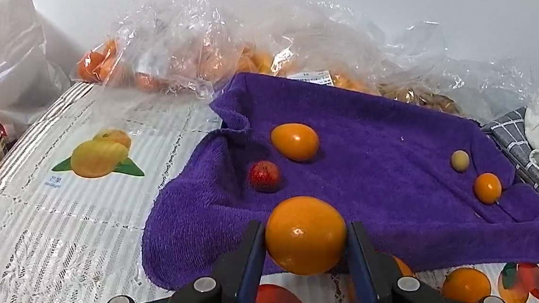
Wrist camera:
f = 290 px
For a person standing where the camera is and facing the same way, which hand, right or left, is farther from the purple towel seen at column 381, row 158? left
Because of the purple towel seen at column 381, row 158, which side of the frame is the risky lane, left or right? right
